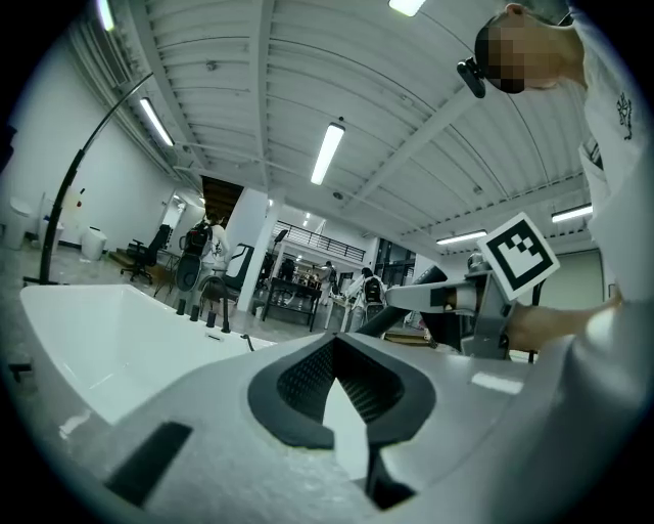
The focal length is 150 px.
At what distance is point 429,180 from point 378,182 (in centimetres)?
82.2

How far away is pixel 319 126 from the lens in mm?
1680

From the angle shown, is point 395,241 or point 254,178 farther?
point 395,241

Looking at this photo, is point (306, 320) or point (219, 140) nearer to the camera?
point (219, 140)

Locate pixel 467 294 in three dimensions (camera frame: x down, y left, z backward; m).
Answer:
(0.036, -0.141, -0.128)

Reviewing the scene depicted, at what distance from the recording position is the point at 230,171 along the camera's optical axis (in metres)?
3.016

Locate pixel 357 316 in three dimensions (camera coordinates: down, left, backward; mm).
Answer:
(929, -413, -2417)

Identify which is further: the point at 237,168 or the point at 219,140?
the point at 237,168

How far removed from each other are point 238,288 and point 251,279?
0.580 meters

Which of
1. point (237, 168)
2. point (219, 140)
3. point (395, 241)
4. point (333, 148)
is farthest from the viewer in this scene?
point (395, 241)

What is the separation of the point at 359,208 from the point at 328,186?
36.42 inches

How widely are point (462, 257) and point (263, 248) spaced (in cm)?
555.7

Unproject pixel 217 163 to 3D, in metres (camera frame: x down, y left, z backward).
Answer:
(-2.235, 2.650, -2.748)

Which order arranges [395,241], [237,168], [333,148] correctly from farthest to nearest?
[395,241] → [237,168] → [333,148]

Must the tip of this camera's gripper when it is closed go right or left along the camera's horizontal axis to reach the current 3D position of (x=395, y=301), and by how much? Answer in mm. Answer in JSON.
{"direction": "right", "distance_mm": 75}

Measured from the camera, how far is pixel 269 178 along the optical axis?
296.8cm

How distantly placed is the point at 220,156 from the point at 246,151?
816mm

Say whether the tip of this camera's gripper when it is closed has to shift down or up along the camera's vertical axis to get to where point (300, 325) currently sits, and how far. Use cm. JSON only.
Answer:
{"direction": "down", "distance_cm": 134.1}

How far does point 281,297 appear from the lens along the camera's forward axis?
3.199 metres

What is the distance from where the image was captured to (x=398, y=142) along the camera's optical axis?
5.319 ft

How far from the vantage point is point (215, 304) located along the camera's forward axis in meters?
2.481

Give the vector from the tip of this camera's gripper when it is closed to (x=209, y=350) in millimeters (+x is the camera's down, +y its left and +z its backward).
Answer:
(358, 559, -424)

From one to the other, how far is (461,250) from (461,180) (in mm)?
3044

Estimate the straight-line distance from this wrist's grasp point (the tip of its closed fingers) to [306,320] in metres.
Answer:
3.733

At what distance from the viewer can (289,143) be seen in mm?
2071

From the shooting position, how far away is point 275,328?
2.520 m

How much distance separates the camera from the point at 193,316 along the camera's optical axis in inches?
25.43
